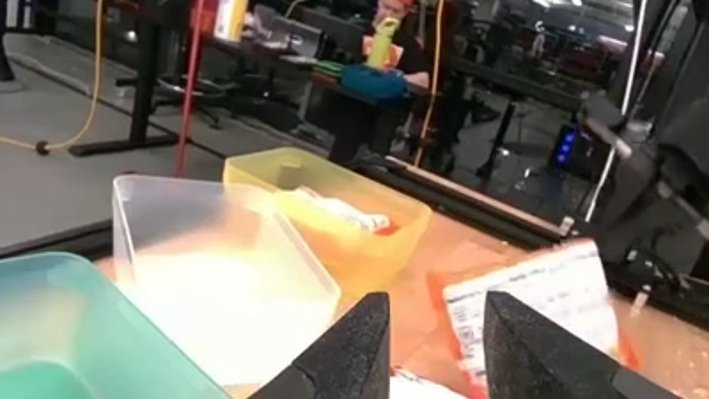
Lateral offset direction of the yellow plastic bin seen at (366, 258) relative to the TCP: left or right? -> Looks like left.
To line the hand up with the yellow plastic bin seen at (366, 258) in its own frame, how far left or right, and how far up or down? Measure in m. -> It's 0.025m left and 0.160m down in the gripper's frame.
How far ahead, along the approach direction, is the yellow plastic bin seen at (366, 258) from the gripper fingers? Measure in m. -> Estimated 0.377m.
